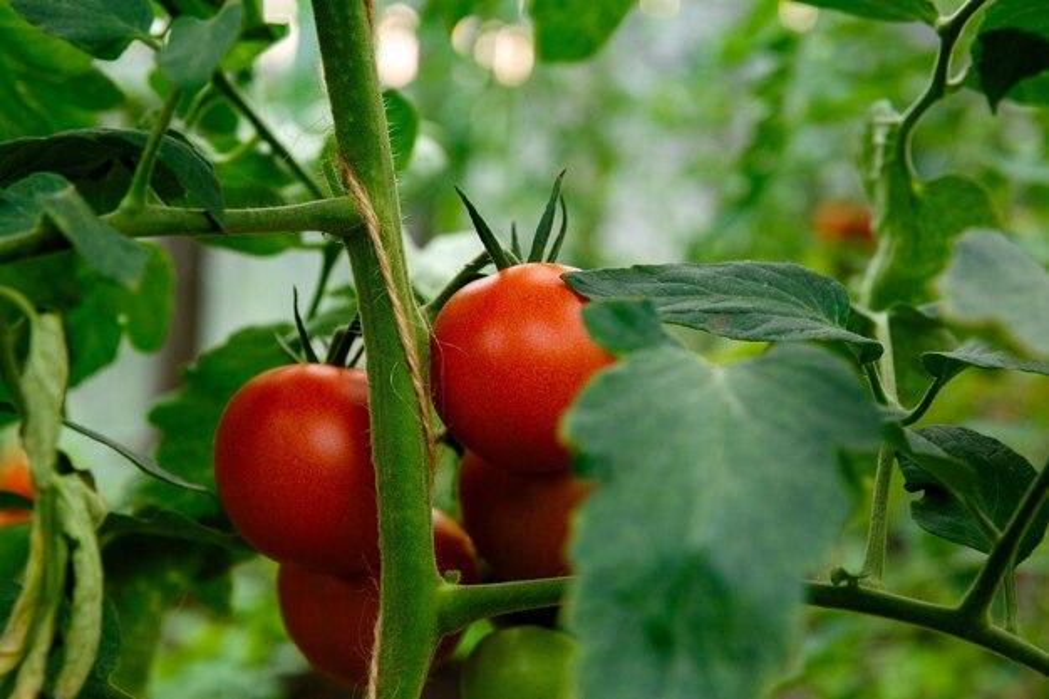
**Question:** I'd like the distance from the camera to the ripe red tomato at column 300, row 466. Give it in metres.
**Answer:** 0.525 meters

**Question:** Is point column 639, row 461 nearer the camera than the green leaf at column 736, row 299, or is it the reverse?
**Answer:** point column 639, row 461

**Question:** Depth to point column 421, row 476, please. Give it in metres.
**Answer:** 0.499 meters

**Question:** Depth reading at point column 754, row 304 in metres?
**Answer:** 0.489 meters

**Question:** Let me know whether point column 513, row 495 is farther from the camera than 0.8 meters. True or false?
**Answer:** false

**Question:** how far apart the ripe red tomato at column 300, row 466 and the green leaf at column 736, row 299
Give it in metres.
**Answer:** 0.141 meters

